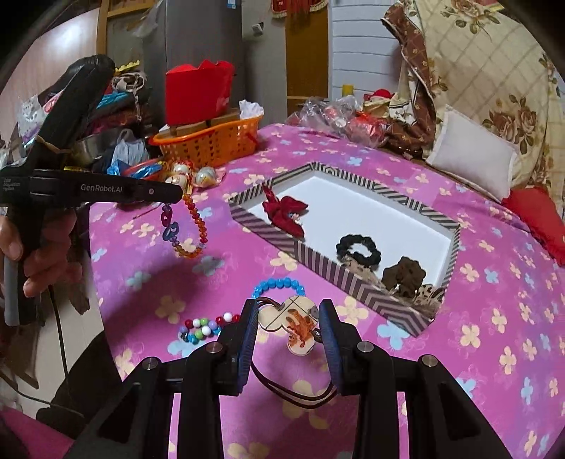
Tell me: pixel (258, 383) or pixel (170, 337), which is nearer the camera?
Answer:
Pixel (258, 383).
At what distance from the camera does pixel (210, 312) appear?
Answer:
9.0 inches.
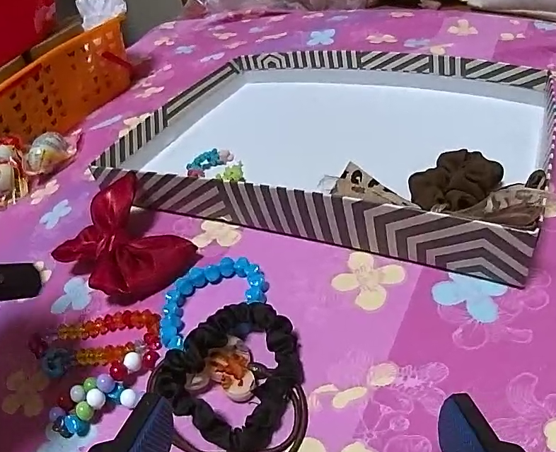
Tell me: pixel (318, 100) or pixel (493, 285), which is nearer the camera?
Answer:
Pixel (493, 285).
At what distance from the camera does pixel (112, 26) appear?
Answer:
22.3 inches.
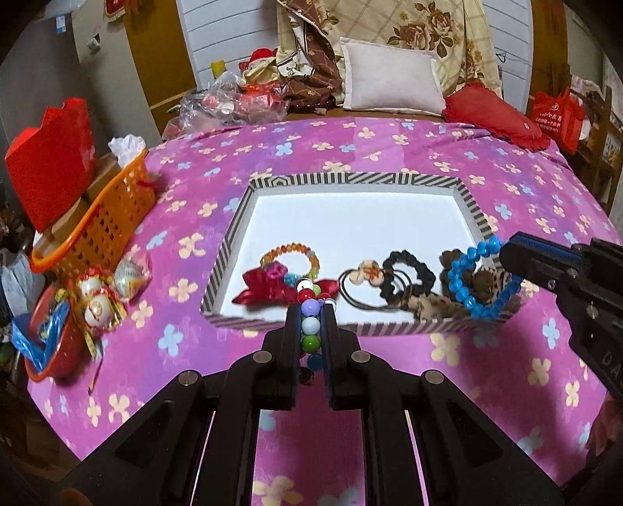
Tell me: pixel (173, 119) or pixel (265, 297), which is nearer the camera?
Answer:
Pixel (265, 297).
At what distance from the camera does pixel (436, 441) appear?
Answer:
1.7 inches.
